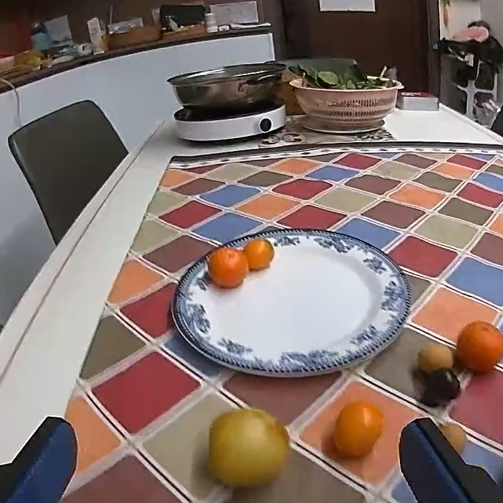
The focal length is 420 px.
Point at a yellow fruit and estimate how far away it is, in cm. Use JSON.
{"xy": [248, 447], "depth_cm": 22.3}
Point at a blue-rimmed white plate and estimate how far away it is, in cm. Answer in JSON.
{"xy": [311, 312], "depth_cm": 36.8}
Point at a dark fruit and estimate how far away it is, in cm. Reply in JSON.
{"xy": [440, 386], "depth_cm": 26.2}
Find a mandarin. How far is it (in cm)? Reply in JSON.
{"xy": [357, 428], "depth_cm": 24.2}
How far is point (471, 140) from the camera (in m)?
0.769
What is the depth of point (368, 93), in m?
0.715
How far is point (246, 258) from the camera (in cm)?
40.8
